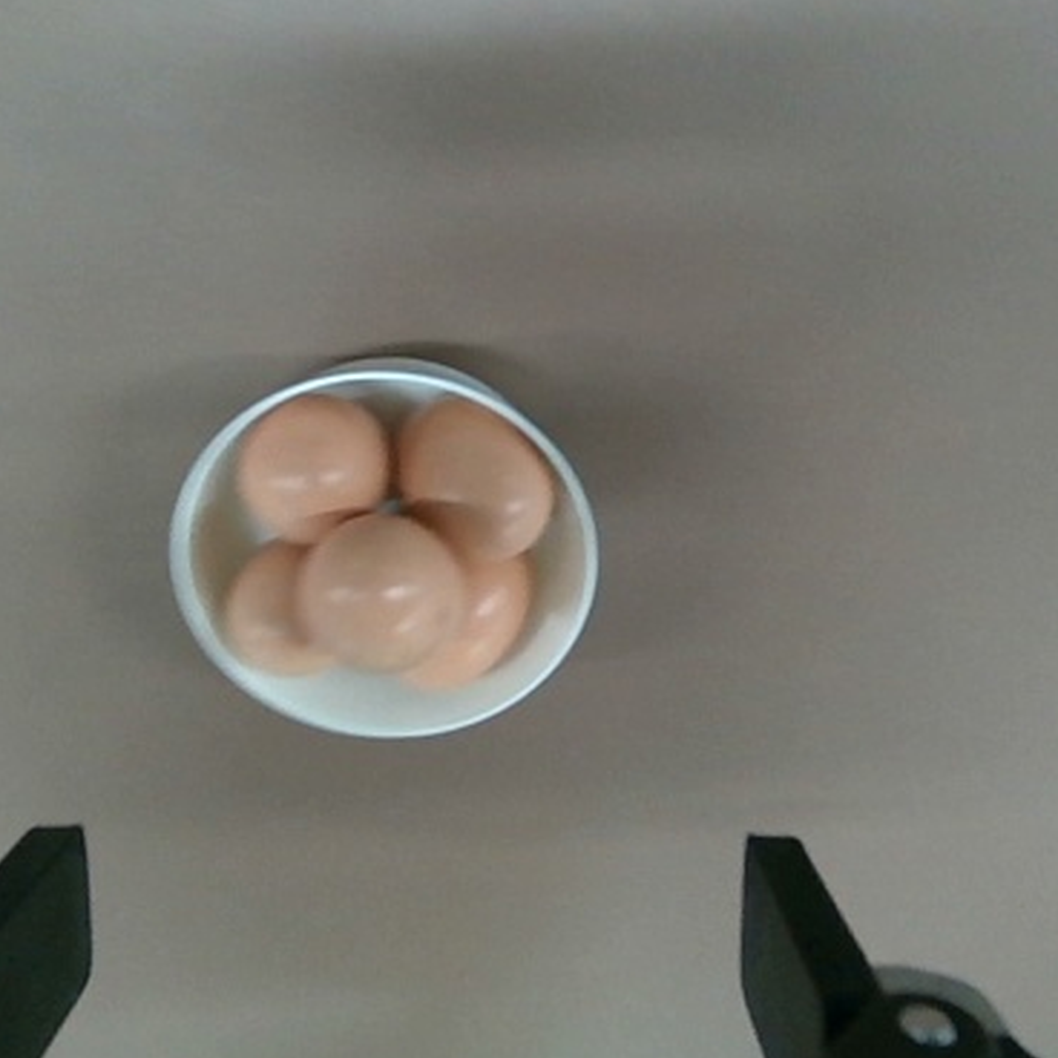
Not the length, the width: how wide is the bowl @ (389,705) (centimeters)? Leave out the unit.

12.1

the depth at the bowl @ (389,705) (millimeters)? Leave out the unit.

346

